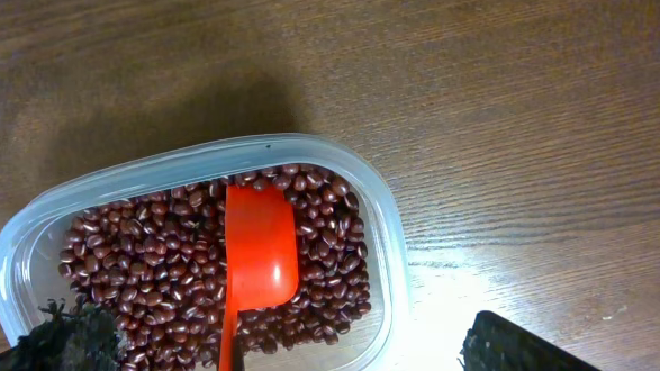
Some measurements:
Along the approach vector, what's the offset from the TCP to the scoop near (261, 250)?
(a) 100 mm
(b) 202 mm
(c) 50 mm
c
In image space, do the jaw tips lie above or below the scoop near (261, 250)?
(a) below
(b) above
a
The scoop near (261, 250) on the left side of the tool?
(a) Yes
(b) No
a
